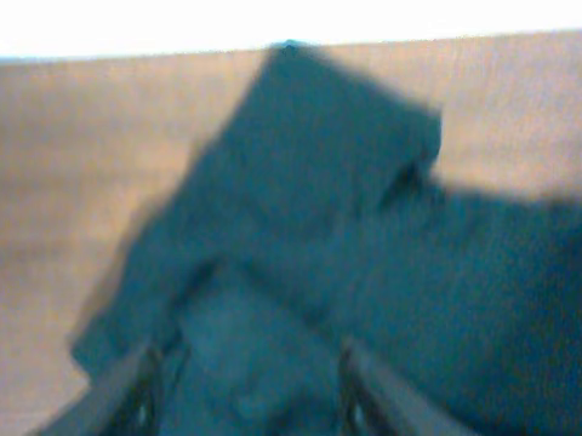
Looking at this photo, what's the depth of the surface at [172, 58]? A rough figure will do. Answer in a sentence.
The camera sees the surface at [172, 58] at a depth of 283 millimeters.
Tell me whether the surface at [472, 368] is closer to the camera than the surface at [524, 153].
Yes
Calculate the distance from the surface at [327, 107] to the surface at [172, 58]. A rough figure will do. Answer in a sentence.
In the real scene, the surface at [327, 107] and the surface at [172, 58] are separated by 120 millimeters, point to point.
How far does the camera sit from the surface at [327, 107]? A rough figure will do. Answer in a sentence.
The estimated depth of the surface at [327, 107] from the camera is 282 millimeters.
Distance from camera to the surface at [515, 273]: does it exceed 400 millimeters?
No
